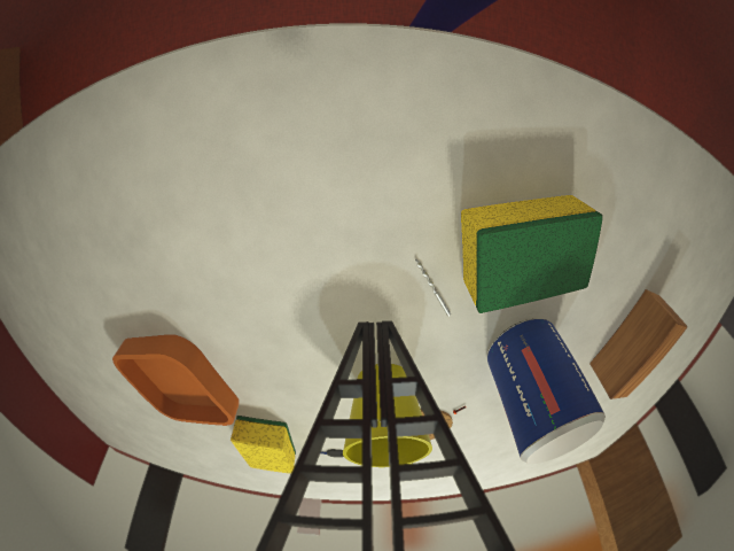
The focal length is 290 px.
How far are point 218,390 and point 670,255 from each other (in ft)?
1.677

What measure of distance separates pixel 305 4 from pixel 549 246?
0.946 meters

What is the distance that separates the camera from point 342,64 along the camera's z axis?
12.7cm

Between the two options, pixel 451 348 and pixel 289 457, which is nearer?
pixel 451 348

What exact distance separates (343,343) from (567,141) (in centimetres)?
23.0

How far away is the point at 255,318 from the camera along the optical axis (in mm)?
224

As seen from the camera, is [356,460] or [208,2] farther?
[208,2]

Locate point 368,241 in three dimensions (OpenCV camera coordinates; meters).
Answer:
(0.001, -0.022, 0.188)

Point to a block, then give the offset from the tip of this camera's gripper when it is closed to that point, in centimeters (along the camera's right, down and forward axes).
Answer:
[638,346], offset (29.2, 5.8, 10.7)

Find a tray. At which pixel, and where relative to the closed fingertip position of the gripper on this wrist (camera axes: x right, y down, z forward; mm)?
(174, 381), offset (-233, 108, 176)

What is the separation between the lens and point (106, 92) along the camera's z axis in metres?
0.115

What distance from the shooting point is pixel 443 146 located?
0.153 metres

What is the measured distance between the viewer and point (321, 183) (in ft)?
0.543

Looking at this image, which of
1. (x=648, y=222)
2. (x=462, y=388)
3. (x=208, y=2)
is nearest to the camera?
(x=648, y=222)

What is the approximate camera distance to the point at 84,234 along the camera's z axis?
0.174 meters

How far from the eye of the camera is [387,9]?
1.976 ft

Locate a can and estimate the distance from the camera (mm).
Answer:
(543, 392), 170 mm

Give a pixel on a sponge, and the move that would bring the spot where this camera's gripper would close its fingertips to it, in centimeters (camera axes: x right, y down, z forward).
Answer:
(528, 250), offset (9.0, -3.3, 4.6)

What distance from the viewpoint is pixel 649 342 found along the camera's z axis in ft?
0.647

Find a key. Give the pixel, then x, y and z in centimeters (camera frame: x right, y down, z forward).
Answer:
(333, 452), at (-5.0, 25.9, 37.0)

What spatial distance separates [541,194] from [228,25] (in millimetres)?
1006

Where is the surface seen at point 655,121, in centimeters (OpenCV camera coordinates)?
(22.9, -12.2, 12.4)
